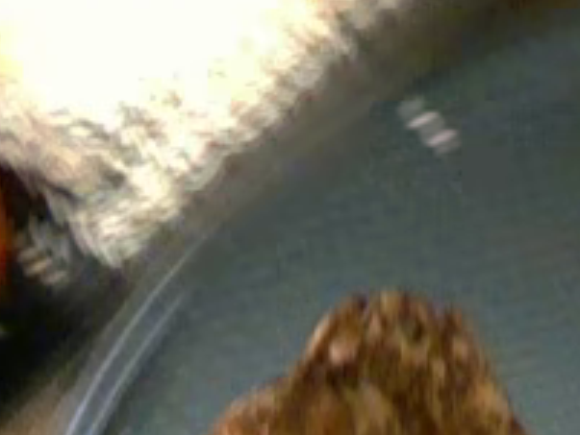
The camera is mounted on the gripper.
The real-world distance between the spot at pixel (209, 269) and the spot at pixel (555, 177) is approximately 0.083 metres.
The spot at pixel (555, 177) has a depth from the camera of 0.215 metres.
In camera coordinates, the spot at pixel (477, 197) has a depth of 0.217 metres.
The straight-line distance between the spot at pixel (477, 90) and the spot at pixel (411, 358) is 0.132 metres.
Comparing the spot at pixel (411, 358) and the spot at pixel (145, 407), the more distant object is the spot at pixel (145, 407).
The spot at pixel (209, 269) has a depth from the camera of 0.215 metres.
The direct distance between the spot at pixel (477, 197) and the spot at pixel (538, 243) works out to 0.019 metres.
